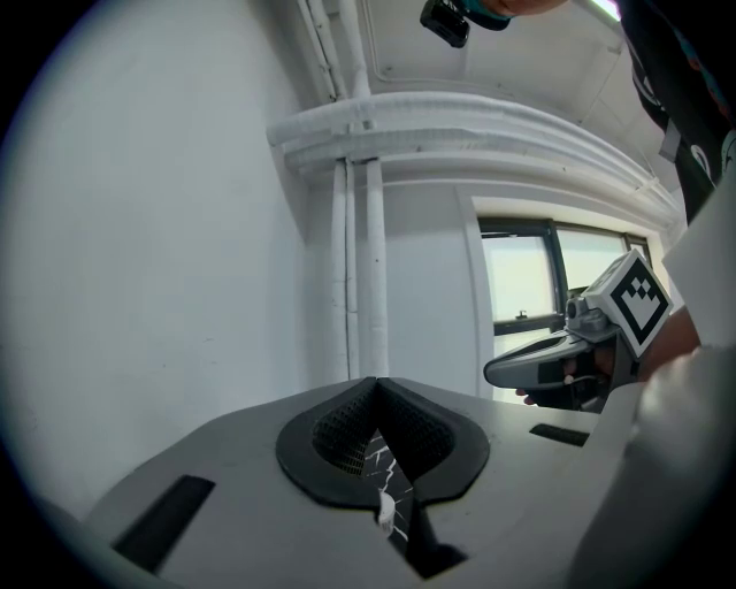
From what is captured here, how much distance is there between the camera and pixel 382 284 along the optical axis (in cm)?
76.3

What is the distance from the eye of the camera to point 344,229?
818 millimetres

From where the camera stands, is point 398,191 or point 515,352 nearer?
point 515,352

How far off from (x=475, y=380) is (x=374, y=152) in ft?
4.569

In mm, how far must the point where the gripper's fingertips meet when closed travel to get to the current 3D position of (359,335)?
674

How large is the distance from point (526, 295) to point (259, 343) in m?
1.780

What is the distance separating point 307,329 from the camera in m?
0.954

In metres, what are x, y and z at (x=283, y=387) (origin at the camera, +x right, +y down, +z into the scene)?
(-0.404, 0.439, 0.711)

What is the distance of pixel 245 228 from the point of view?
0.575 meters

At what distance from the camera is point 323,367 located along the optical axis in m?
0.918

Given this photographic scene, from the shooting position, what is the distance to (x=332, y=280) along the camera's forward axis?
790 millimetres

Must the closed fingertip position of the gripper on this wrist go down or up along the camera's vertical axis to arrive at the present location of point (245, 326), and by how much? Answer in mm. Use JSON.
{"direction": "down", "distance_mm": 67}

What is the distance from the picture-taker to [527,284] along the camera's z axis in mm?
1122

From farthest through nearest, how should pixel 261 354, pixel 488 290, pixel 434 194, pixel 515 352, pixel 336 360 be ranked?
pixel 434 194
pixel 488 290
pixel 336 360
pixel 261 354
pixel 515 352

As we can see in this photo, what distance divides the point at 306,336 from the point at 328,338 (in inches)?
5.27

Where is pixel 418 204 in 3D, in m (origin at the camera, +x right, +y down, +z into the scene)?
(0.303, -0.561, 0.994)

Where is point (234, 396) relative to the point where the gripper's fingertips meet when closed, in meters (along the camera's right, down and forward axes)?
(-0.470, 0.297, 0.343)

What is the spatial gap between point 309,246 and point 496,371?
107.1 cm

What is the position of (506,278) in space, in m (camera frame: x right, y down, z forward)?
(1.075, -0.117, 1.156)

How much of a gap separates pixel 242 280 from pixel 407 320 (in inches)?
31.37

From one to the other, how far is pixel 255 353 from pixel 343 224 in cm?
69.6

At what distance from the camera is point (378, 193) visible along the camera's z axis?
829 mm

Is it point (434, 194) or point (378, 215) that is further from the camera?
point (434, 194)

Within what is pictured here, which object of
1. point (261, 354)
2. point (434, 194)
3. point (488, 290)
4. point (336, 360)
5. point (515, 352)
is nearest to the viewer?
point (515, 352)

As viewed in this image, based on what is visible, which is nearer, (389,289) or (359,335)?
(359,335)

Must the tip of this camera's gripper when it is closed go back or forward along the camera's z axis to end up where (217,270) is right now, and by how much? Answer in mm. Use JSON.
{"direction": "forward", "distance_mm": 348}

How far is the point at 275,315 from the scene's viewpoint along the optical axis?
28.78 inches
